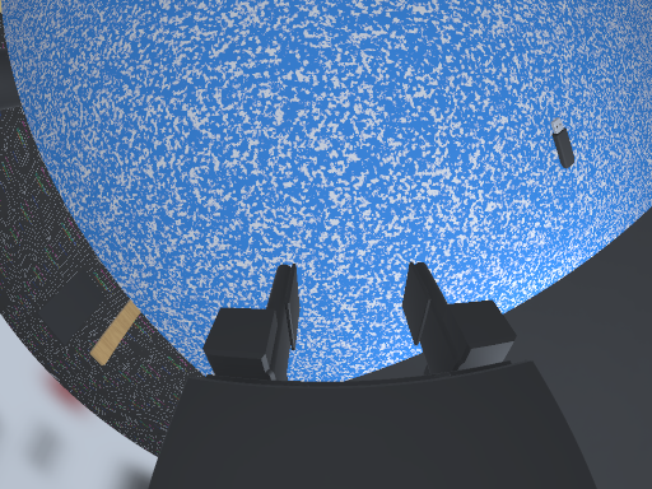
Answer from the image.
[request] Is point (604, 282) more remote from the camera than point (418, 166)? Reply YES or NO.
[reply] YES
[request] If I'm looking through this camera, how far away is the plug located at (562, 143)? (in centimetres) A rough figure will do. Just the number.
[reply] 18
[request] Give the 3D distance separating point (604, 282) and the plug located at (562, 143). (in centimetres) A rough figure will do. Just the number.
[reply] 37
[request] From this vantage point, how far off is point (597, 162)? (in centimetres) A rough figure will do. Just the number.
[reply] 19
